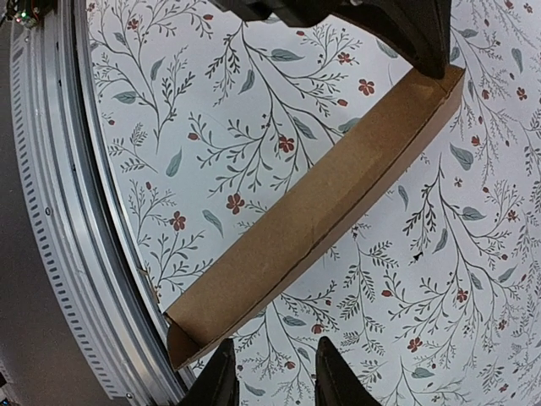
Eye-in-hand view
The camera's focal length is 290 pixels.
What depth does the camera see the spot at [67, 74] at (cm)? About 28.4 cm.
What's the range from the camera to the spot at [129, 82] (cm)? About 27.4 cm.
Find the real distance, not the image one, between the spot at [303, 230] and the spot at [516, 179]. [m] About 0.282 m.
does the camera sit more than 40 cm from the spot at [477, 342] No.
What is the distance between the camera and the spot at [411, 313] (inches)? About 10.5 in.
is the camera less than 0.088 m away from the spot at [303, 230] No.
